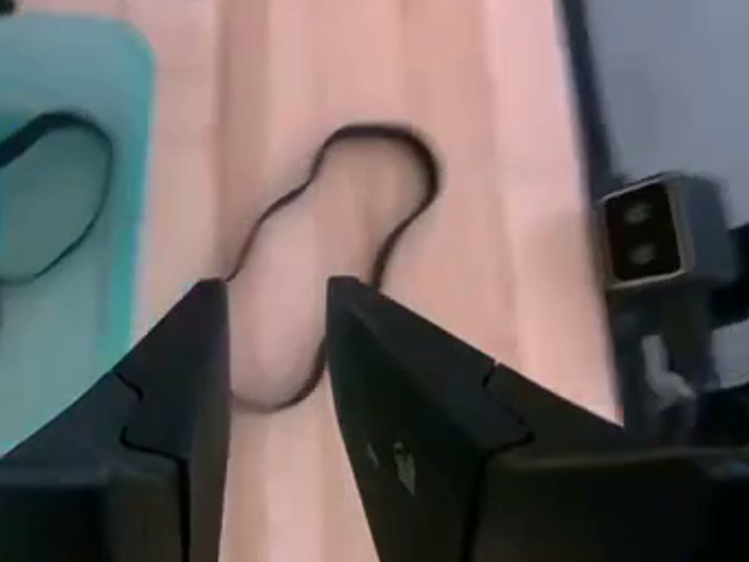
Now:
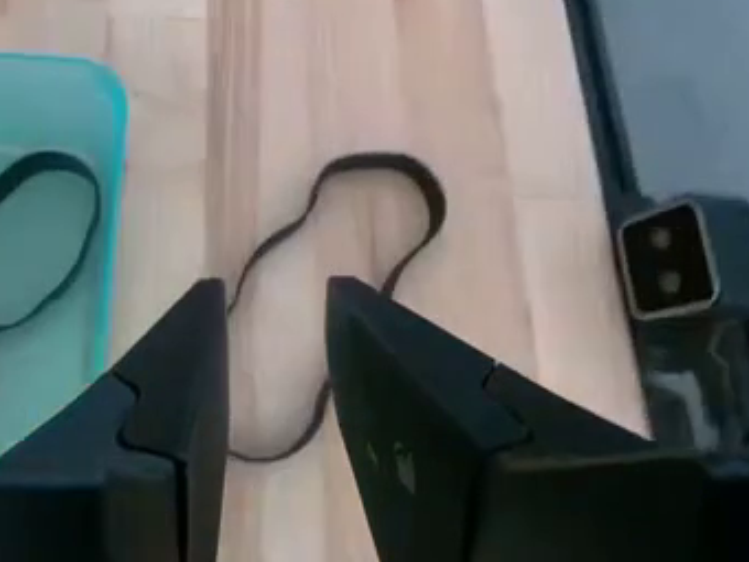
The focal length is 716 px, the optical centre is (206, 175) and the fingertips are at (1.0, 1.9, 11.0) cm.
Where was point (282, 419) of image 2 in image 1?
[284, 370]
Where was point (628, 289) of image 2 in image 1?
[606, 260]
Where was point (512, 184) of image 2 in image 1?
[501, 157]
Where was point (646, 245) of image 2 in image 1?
[621, 219]
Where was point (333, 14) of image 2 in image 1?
out of view
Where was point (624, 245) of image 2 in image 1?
[604, 218]
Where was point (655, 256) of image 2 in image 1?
[629, 230]
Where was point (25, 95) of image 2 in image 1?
[52, 55]
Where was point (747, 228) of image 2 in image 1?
[714, 205]
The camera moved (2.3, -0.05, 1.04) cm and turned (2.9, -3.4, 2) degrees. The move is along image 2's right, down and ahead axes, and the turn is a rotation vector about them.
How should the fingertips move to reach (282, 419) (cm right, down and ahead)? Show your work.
Match in image 1: (284, 370)
Lens distortion: small
Without the rotation = (284, 370) rotated by (-2.9, 3.4, -2) degrees = (336, 408)
Shift in x = 336 − 282 = 54 px
Pixels from centre = 336 − 206 = 130 px
Depth = (focal length × move right − pixels from centre × move ahead) / shift = (716 × 2.3 − 130 × 1.04) / 54 = (1646.8 − 135.2) / 54 = 1511.6 / 54 = 28.0 cm
Right of the camera = (x − centre x) × depth / focal length = (282 − 206) × 28.0 / 716 = 3.0 cm
Down from the camera = (y − centre y) × depth / focal length = (419 − 175) × 28.0 / 716 = 9.5 cm
Offset = (right, down, depth) − fingertips = (3.0, 9.5, 28.0) − (1.0, 1.9, 11.0) = (2.0, 7.6, 17.0) cm
Between the fingers? no
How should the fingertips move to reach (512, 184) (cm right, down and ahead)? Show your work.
Match in image 1: (501, 157)
Lens distortion: small
Without the rotation = (501, 157) rotated by (-2.9, 3.4, -2) degrees = (552, 182)
Shift in x = 552 − 512 = 40 px
Pixels from centre = 552 − 206 = 346 px
Depth = (focal length × move right − pixels from centre × move ahead) / shift = (716 × 2.3 − 346 × 1.04) / 40 = (1646.8 − 359.84) / 40 = 1286.96 / 40 = 32.2 cm
Right of the camera = (x − centre x) × depth / focal length = (512 − 206) × 32.2 / 716 = 13.8 cm
Down from the camera = (y − centre y) × depth / focal length = (184 − 175) × 32.2 / 716 = 0.4 cm
Offset = (right, down, depth) − fingertips = (13.8, 0.4, 32.2) − (1.0, 1.9, 11.0) = (12.8, -1.5, 21.2) cm
Between the fingers? no
